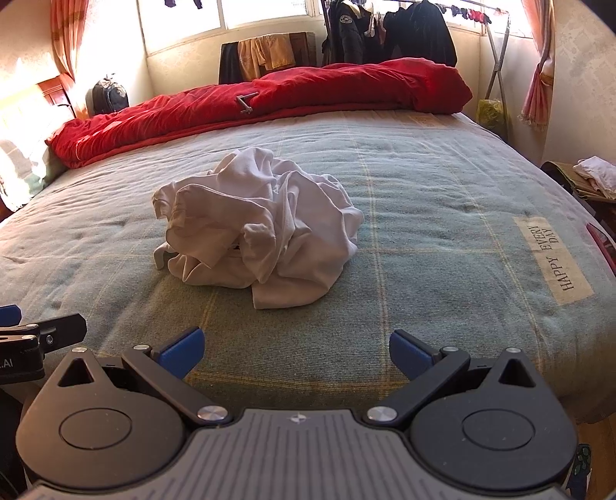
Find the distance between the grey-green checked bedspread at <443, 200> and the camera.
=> The depth is 365 mm.
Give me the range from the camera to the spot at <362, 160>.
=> Somewhere near 481 mm.
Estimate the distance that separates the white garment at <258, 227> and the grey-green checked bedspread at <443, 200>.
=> Approximately 281 mm.
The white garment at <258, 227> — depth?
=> Somewhere near 231 mm.
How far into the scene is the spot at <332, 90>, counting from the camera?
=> It's about 785 mm away.
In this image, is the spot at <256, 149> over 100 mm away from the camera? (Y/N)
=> Y
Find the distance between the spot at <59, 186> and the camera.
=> About 808 mm from the camera.
